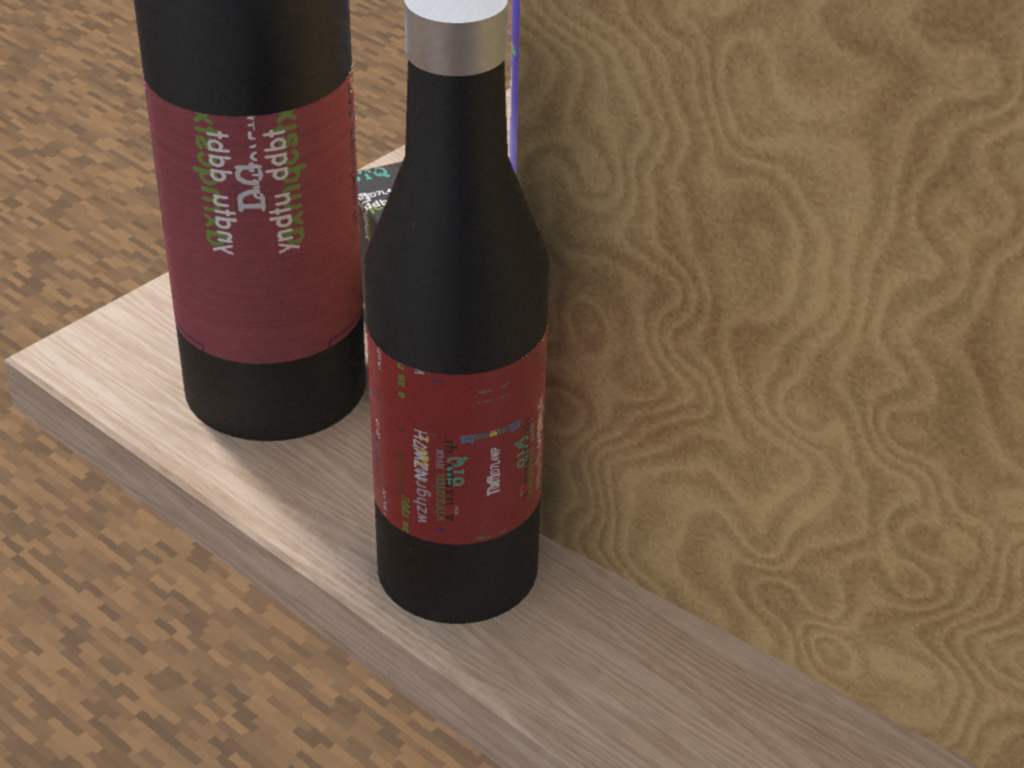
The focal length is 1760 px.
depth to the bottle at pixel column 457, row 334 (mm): 549
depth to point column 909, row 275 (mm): 501
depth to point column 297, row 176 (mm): 635
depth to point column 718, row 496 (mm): 597
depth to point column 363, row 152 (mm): 2260
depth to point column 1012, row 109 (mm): 454
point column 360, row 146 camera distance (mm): 2271
